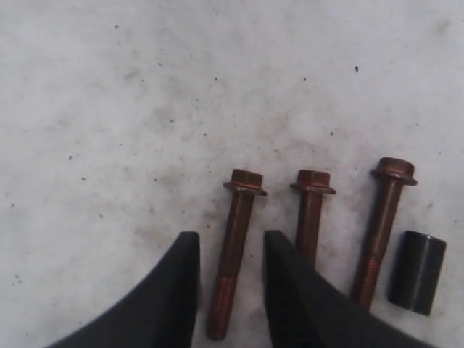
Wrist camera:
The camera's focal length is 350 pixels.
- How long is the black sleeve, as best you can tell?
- 3.3 centimeters
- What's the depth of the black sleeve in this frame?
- 15.8 centimeters
